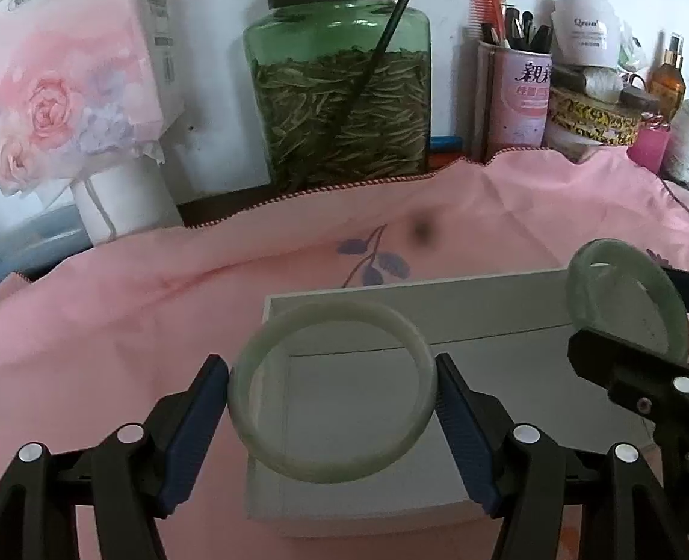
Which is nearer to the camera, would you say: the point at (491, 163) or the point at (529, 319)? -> point at (529, 319)
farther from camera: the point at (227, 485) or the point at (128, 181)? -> point at (128, 181)
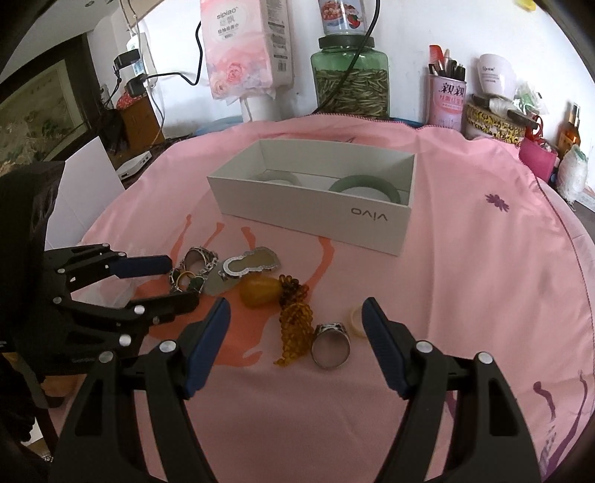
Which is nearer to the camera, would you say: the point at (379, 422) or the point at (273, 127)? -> point at (379, 422)
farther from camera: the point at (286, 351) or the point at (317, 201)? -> point at (317, 201)
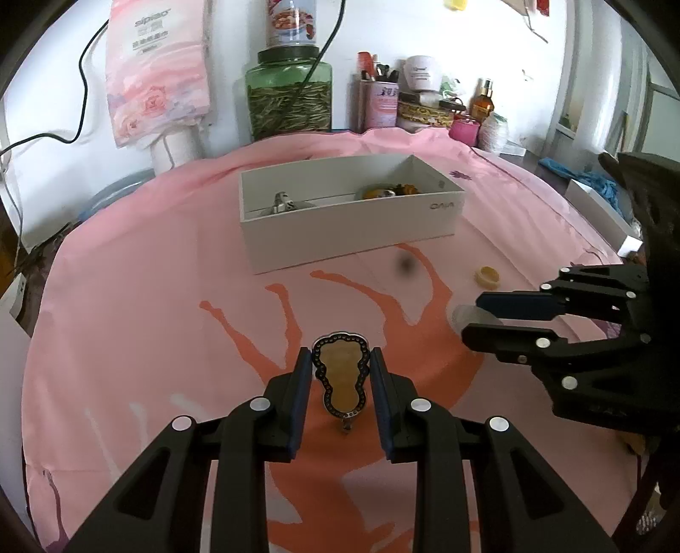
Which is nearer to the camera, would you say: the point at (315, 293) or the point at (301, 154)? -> point at (315, 293)
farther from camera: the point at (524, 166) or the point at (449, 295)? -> point at (524, 166)
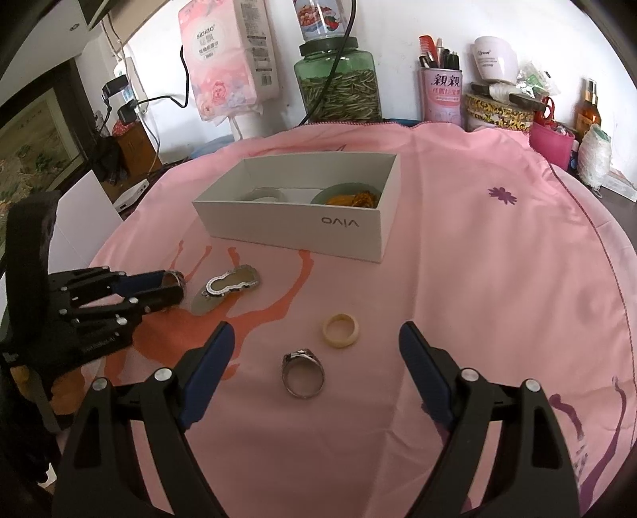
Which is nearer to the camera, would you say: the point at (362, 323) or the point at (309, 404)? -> point at (309, 404)
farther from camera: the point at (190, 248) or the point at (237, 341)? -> point at (190, 248)
